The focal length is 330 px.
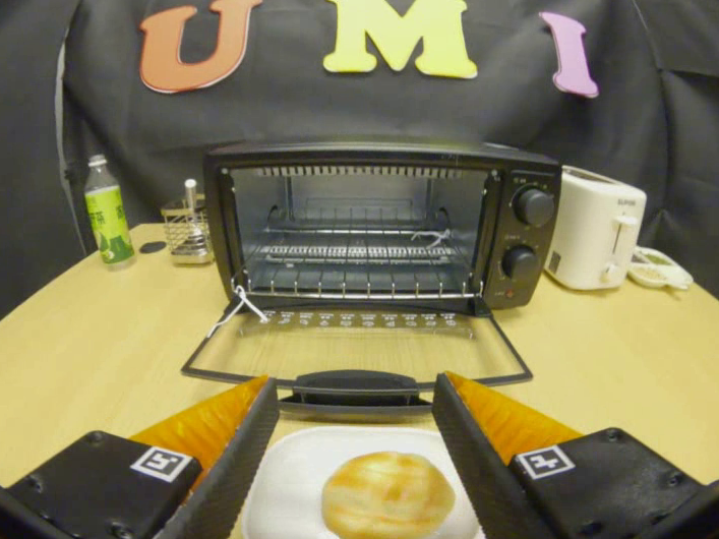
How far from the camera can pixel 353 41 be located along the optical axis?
1.764ft

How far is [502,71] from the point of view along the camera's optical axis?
0.565 metres

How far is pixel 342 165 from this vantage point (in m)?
0.255

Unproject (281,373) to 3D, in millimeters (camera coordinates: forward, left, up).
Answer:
(259, 65, -99)

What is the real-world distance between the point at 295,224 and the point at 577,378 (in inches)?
16.00

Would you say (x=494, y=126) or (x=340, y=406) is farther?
(x=494, y=126)

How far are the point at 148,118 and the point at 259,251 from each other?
52.6 cm

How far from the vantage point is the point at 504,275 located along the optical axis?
0.977ft

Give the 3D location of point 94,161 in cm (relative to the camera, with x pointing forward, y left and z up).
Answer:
(34.7, 39.0, 17.9)

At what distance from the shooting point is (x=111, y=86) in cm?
49.0

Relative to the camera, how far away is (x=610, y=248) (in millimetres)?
325

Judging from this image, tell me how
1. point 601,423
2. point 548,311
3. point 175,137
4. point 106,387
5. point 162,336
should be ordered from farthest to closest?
point 175,137 > point 548,311 > point 162,336 > point 106,387 > point 601,423

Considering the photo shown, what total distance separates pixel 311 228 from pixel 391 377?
0.303m

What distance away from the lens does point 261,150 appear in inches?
9.78

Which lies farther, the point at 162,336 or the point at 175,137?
the point at 175,137

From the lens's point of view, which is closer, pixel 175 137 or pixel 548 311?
pixel 548 311

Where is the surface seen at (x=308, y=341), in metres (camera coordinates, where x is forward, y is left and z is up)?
(0.305, 0.048, -0.078)

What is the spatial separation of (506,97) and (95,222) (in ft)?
2.726

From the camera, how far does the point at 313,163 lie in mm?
252

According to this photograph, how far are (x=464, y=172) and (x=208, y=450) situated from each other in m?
0.273

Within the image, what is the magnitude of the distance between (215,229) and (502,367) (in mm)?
295

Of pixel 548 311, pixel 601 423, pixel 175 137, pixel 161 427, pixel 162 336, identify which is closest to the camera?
pixel 161 427

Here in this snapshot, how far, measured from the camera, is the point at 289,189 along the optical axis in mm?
462
